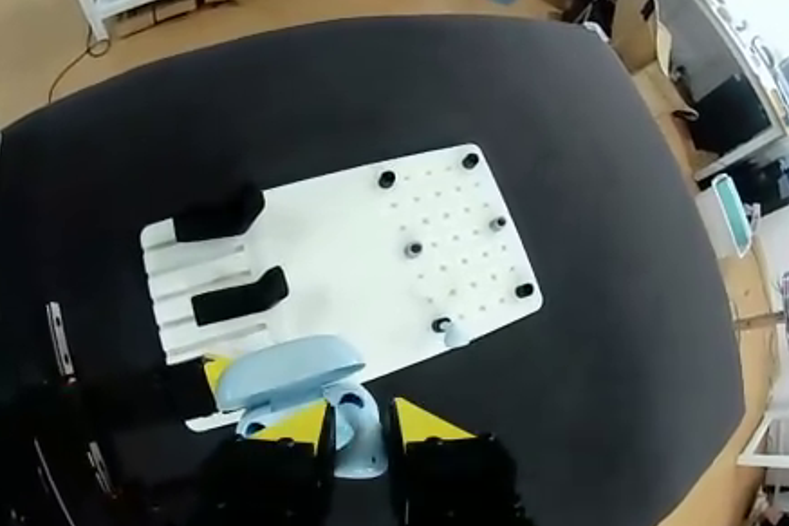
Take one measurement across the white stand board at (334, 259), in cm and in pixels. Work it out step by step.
Actual span ≈ 15.7 cm
Endpoints: (312, 180), (369, 379)
Span in the image = √((369 − 312)² + (379 − 180)²) = 207 px
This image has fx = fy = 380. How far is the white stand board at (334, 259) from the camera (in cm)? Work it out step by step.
Distance = focal length × actual span ÷ span in the image = 380 × 15.7 ÷ 207 = 28.8 cm
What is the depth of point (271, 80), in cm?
31.6
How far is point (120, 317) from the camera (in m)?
0.245
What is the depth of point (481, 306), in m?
0.292
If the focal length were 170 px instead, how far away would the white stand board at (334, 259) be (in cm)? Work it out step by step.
Distance = focal length × actual span ÷ span in the image = 170 × 15.7 ÷ 207 = 12.9 cm
